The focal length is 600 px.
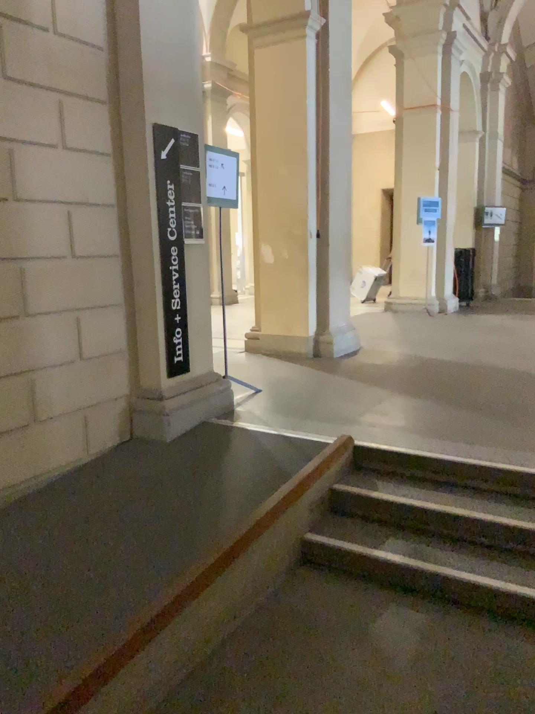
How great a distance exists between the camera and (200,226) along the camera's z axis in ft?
12.6

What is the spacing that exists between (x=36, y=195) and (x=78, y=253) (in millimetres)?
380

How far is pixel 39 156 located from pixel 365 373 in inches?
111

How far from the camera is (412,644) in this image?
2.30 m

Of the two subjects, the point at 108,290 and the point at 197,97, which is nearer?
the point at 108,290

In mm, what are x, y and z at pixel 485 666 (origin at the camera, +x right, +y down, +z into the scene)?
(788, 1135, 2176)

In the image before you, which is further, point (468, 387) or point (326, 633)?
point (468, 387)

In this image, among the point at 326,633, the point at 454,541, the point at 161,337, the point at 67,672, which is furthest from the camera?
the point at 161,337

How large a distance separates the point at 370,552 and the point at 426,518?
1.23 feet

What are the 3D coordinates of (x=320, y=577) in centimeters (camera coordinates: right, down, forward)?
(24, 103, 278)

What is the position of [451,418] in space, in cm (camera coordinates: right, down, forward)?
(118, 41, 384)

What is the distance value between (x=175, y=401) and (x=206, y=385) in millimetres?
363

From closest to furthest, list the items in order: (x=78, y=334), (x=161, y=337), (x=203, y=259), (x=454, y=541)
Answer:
(x=454, y=541)
(x=78, y=334)
(x=161, y=337)
(x=203, y=259)

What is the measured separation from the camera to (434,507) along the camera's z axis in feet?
9.41

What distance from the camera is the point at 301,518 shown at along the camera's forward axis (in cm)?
289

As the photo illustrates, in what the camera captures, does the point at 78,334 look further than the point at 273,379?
No

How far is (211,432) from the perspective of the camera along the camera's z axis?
373 centimetres

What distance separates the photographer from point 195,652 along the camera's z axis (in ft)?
7.21

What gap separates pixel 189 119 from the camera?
3.73 meters

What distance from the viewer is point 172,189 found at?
3676mm

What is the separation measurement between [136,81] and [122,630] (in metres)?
2.80

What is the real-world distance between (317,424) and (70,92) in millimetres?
2402

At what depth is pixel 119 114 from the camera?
3.35 metres
